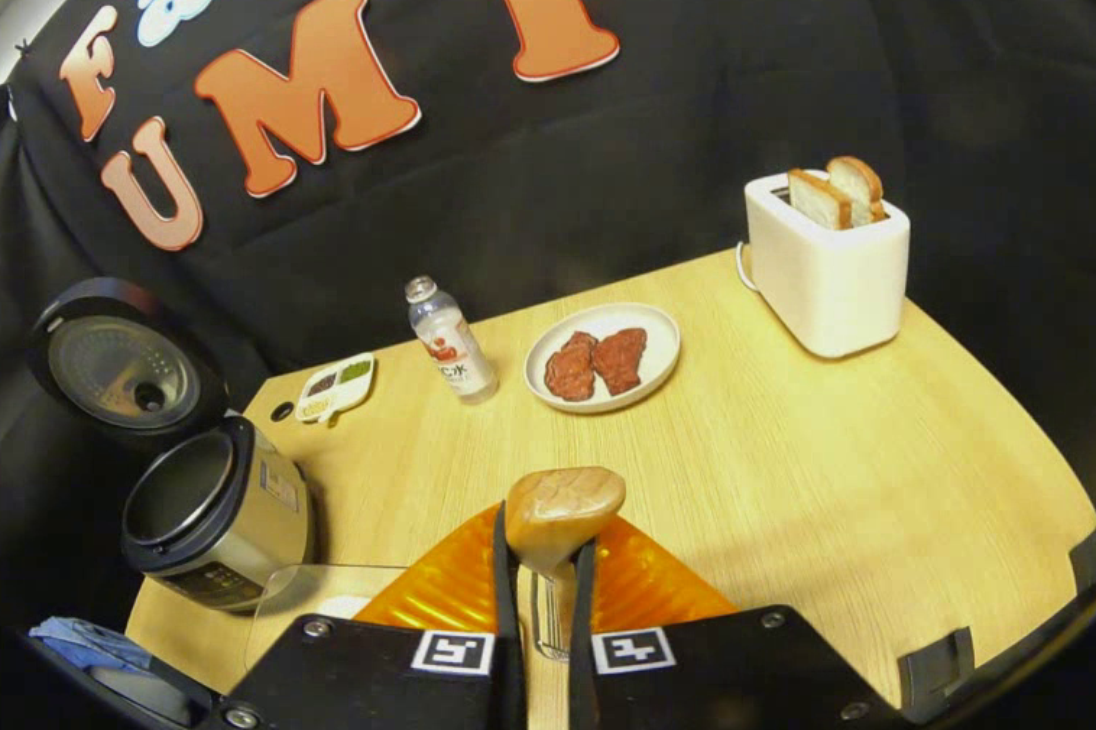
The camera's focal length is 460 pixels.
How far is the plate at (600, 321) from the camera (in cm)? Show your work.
True span ≈ 20.3 cm
Edges: (526, 378), (680, 339)
Apparent span = √((680 - 526)² + (378 - 339)²) = 159 px
Distance from the camera = focal length × true span / apparent span = 460 × 20.3 / 159 = 58.7 cm
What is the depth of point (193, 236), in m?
0.76
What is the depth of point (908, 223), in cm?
32.8
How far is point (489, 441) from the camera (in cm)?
51.7
